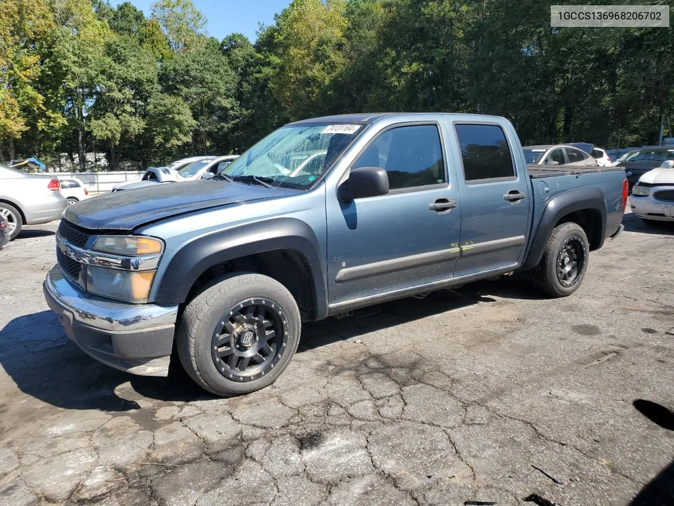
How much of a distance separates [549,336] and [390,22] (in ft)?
109

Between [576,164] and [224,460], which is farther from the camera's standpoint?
[576,164]

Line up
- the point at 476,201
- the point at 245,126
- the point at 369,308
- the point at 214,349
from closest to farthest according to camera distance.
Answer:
the point at 214,349 < the point at 476,201 < the point at 369,308 < the point at 245,126

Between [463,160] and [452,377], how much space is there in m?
1.84

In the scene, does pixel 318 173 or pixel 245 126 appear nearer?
pixel 318 173

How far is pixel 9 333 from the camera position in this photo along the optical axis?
15.3 feet

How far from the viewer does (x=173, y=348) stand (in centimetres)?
353

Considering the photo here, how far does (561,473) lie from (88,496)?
234 centimetres

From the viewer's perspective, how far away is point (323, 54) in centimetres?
3991

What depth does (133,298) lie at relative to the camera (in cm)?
306

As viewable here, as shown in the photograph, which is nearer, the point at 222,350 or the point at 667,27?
the point at 222,350

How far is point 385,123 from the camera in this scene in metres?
4.07

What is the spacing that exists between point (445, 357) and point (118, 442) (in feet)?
7.87

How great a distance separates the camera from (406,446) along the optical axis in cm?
290

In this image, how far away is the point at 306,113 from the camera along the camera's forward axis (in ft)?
141

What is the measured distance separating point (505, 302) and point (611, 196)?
5.58ft

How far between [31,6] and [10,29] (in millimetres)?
1461

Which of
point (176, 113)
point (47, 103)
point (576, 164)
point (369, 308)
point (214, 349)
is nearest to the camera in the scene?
point (214, 349)

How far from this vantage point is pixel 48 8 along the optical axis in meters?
24.9

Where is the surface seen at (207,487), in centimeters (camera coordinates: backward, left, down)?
(-255, 63, 114)

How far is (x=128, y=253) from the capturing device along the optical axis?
306 centimetres

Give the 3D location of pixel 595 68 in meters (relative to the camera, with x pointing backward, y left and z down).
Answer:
(-25.33, -12.52, -8.92)

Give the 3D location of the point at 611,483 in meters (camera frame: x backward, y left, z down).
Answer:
(-2.60, -1.37, 1.15)
